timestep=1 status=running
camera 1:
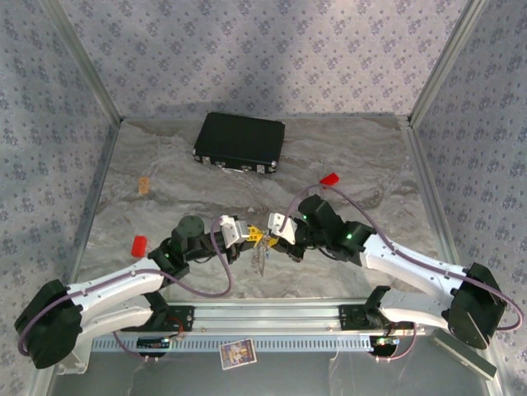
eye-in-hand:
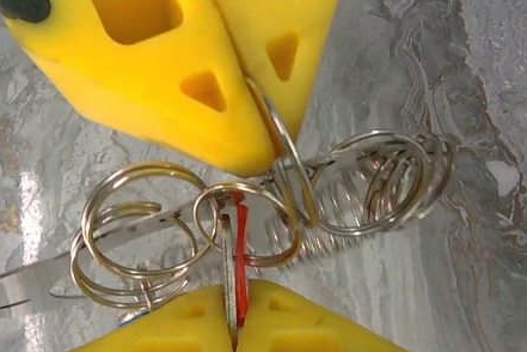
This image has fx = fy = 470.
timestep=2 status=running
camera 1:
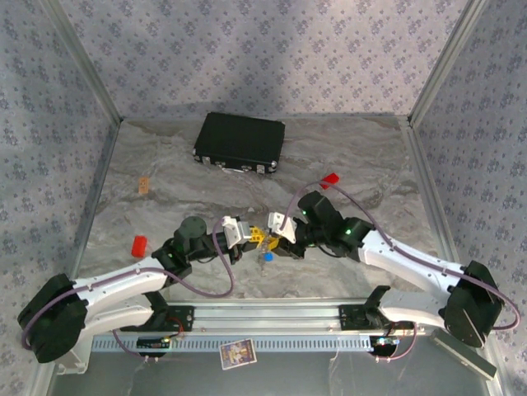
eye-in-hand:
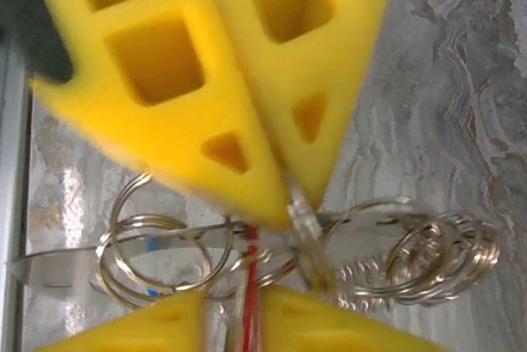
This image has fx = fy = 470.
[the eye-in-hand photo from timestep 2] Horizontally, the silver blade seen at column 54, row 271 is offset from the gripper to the left.
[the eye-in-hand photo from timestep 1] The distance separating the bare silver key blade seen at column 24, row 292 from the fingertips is 17.4 cm.
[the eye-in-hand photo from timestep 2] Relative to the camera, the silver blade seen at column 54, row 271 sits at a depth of 23.8 cm.
